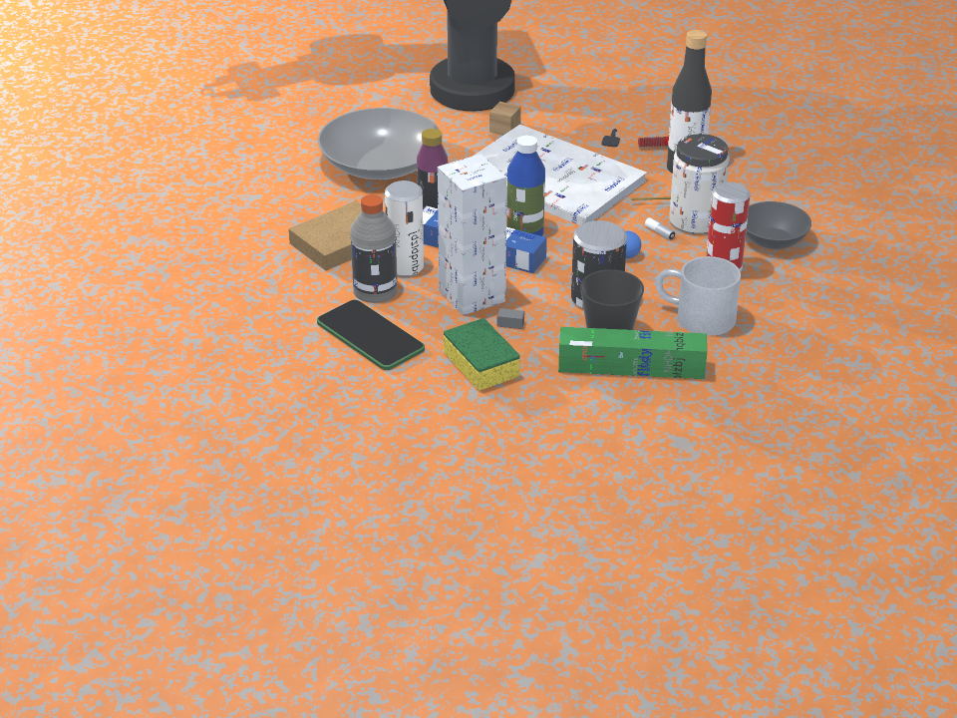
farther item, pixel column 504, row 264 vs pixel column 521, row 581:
pixel column 504, row 264
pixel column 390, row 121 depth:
2.89 m
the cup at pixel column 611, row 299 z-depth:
2.48 m
